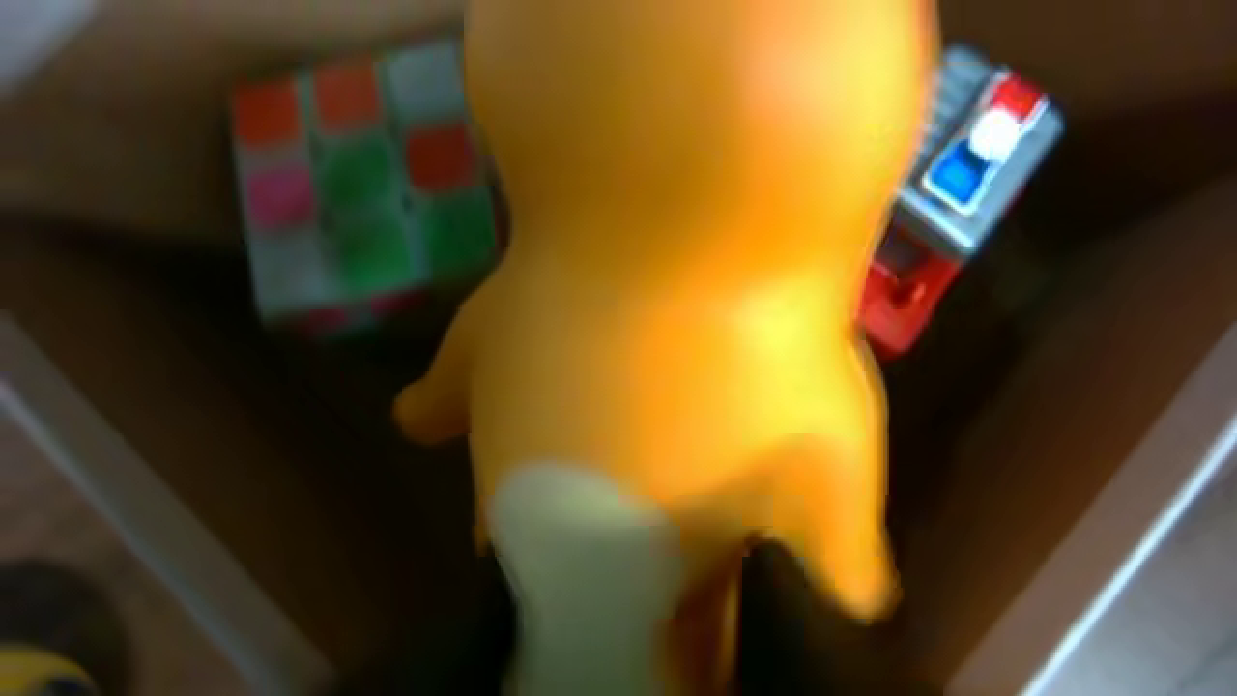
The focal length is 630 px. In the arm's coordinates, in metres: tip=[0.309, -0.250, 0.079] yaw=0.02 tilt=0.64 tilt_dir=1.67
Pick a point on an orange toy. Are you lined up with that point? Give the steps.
Orange toy: at (654, 379)
Going straight down, the gripper lands at: (617, 572)
Gap right in the picture ≈ 0.006 m
Gap up in the picture ≈ 0.026 m
Picture right, in the arm's axes = (cos(yaw), sin(yaw)) = (cos(0.02), sin(0.02)) = (1.000, 0.020)
Picture up, in the arm's axes = (-sin(yaw), cos(yaw)) = (-0.020, 1.000)
Move = gap right * picture right + gap up * picture up = 0.006 * (1.000, 0.020) + 0.026 * (-0.020, 1.000) = (0.005, 0.026) m
Goal = tip + move = (0.309, -0.250) + (0.005, 0.026) = (0.314, -0.224) m
Length of the move = sqrt(0.005^2 + 0.026^2) = 0.026 m
Lined up (within 0.02 m)? 0.026 >= 0.02, so no
